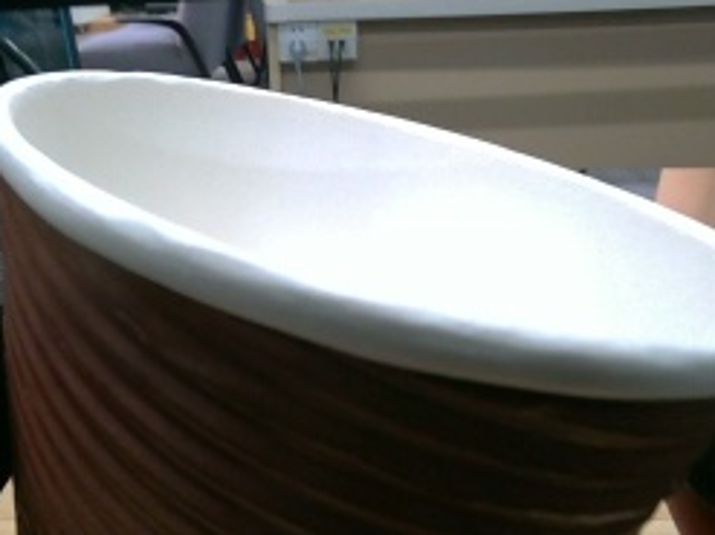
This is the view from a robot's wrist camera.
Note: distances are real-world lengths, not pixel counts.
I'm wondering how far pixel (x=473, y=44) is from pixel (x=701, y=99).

~50.2cm.

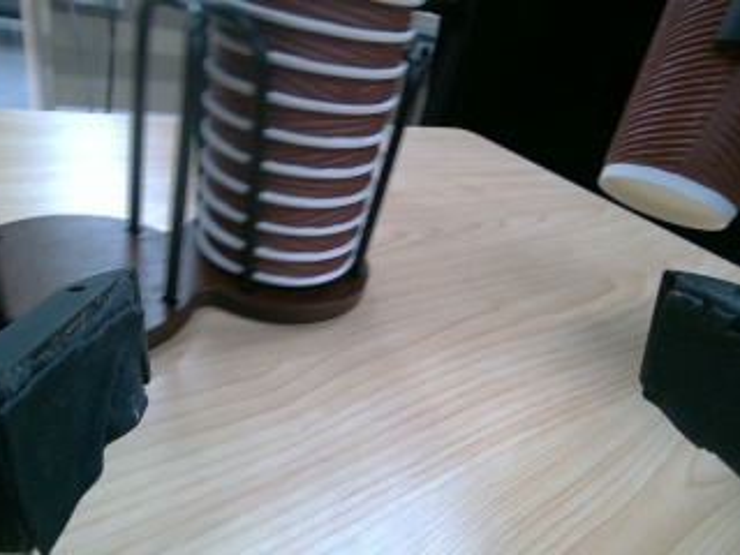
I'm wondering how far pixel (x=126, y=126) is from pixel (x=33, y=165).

~11.5cm.

